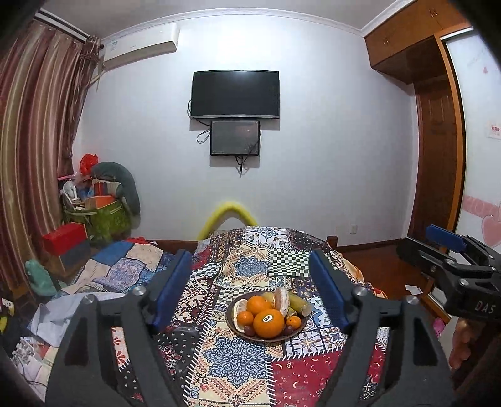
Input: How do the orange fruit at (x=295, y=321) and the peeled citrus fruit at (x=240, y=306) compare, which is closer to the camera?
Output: orange fruit
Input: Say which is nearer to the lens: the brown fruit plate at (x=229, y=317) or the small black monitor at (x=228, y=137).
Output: brown fruit plate
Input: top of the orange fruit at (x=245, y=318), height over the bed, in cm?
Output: 4.7
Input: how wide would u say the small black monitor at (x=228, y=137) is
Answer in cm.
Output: 39.1
